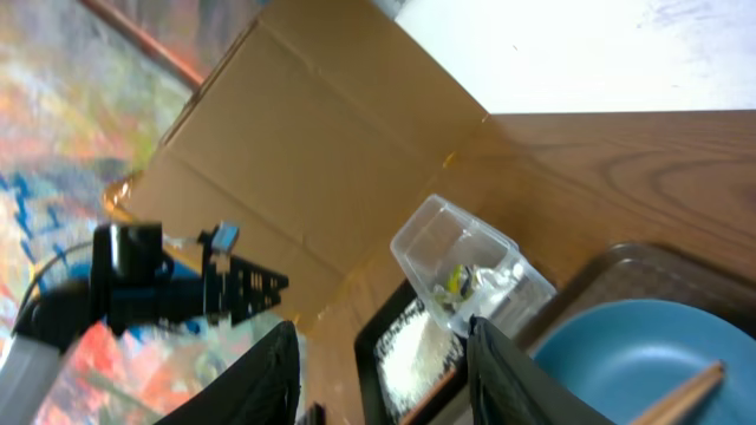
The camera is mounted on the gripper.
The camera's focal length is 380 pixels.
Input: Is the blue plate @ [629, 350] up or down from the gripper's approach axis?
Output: down
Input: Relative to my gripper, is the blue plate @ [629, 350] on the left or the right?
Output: right
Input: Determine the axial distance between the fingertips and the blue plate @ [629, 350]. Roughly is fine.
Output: 187 millimetres
